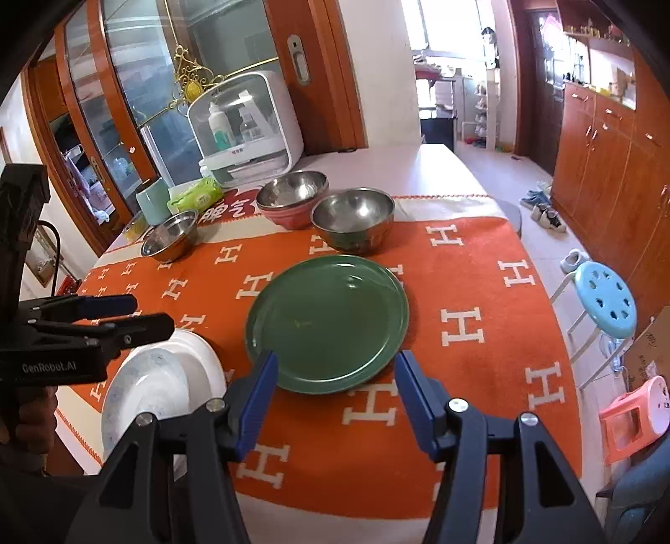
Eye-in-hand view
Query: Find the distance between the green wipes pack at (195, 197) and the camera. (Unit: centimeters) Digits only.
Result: 53.7
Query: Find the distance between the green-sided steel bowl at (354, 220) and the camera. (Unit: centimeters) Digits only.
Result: 34.7
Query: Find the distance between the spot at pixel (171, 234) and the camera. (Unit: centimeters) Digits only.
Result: 48.7
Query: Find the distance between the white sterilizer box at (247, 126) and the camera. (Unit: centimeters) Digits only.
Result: 52.4
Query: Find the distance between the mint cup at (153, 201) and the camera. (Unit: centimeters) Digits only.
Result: 56.0
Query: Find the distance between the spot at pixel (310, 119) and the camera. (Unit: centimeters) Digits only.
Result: 60.7
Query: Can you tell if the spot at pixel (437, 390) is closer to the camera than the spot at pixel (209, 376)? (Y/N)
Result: Y
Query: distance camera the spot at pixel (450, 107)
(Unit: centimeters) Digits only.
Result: 192.8
